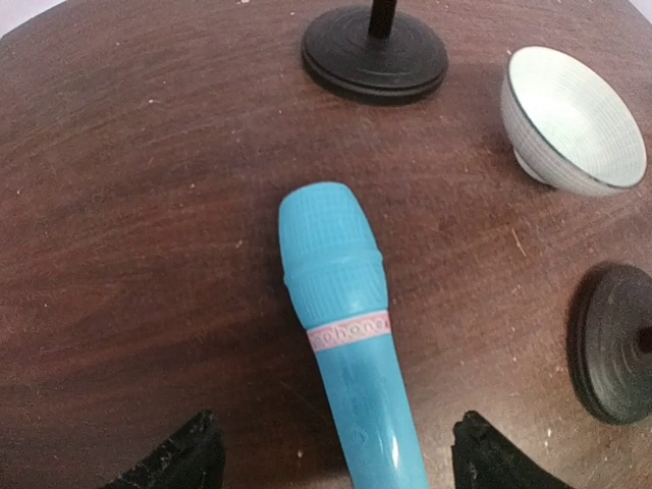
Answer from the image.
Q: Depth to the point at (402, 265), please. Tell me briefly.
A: 18.3 cm, roughly.
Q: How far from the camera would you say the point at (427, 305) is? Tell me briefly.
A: The depth is 17.7 cm.
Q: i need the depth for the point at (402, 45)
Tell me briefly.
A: The depth is 21.6 cm.
